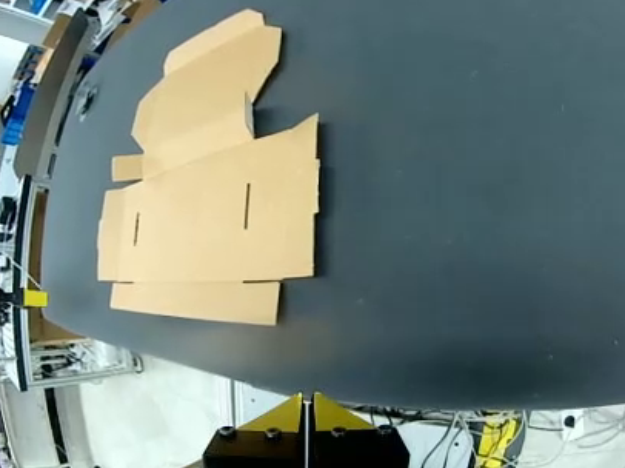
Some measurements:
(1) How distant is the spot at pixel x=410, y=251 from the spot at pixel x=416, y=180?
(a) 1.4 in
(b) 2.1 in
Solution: b
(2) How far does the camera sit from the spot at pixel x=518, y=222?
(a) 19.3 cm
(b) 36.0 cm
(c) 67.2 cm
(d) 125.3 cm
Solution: a
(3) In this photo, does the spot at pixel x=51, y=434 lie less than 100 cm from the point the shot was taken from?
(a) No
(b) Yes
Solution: a
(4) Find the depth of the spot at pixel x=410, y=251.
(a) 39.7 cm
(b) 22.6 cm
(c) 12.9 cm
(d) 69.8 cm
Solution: b
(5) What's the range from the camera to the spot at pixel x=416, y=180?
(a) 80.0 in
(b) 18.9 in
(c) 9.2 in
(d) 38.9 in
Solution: c
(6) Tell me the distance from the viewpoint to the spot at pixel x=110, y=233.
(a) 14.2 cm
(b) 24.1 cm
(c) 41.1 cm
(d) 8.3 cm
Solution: c
